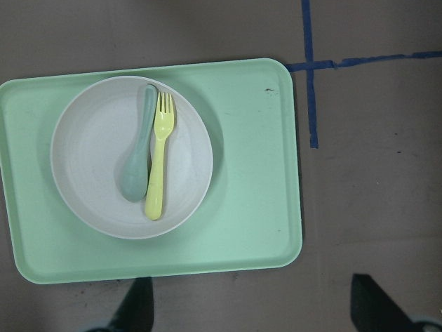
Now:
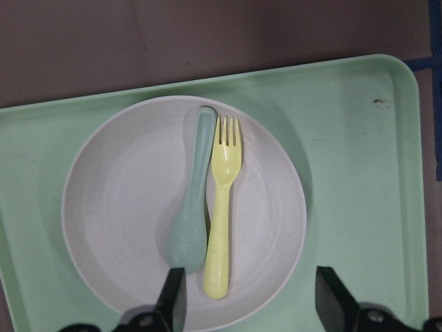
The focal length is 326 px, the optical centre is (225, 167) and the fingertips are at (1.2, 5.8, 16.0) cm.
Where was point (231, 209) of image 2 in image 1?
[166, 157]
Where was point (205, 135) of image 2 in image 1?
[150, 104]
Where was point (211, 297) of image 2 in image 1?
[150, 218]
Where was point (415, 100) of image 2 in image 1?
[291, 91]
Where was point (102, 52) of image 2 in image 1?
[86, 46]
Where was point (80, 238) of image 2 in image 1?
[62, 171]
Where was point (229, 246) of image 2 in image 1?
[163, 182]
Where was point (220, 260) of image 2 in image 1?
[157, 191]
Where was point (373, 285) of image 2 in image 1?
[265, 219]
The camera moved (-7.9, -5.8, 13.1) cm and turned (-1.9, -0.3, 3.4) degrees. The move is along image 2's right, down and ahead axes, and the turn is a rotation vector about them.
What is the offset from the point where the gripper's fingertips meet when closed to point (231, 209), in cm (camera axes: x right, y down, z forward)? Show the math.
Same point in image 1: (166, 157)
Lens distortion: small
Without the rotation = (166, 157) rotated by (1.9, 0.3, -3.4) degrees = (167, 150)
Shift in x = 167 - 231 = -64 px
Pixels from centre = 167 - 225 = -58 px
Depth = (focal length * move right - pixels from centre * move ahead) / shift = (326 * (-7.9) - (-58) * 13.1) / (-64) = (-2575.4 - (-759.8)) / (-64) = -1815.6 / (-64) = 28.4 cm
Right of the camera = (x - centre x) * depth / focal length = (231 - 225) * 28.4 / 326 = 0.5 cm
Down from the camera = (y - centre y) * depth / focal length = (209 - 167) * 28.4 / 326 = 3.7 cm
Offset = (right, down, depth) - fingertips = (0.5, 3.7, 28.4) - (1.2, 5.8, 16.0) = (-0.7, -2.1, 12.4) cm
Is that point where the fingertips would close? no
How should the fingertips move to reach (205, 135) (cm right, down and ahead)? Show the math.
Same point in image 1: (150, 104)
Lens distortion: small
Without the rotation = (150, 104) rotated by (1.9, 0.3, -3.4) degrees = (147, 97)
Shift in x = 147 - 205 = -58 px
Pixels from centre = 147 - 225 = -78 px
Depth = (focal length * move right - pixels from centre * move ahead) / shift = (326 * (-7.9) - (-78) * 13.1) / (-58) = (-2575.4 - (-1021.8)) / (-58) = -1553.6 / (-58) = 26.8 cm
Right of the camera = (x - centre x) * depth / focal length = (205 - 225) * 26.8 / 326 = -1.6 cm
Down from the camera = (y - centre y) * depth / focal length = (135 - 167) * 26.8 / 326 = -2.6 cm
Offset = (right, down, depth) - fingertips = (-1.6, -2.6, 26.8) - (1.2, 5.8, 16.0) = (-2.8, -8.4, 10.8) cm
Is that point where the fingertips would close? no
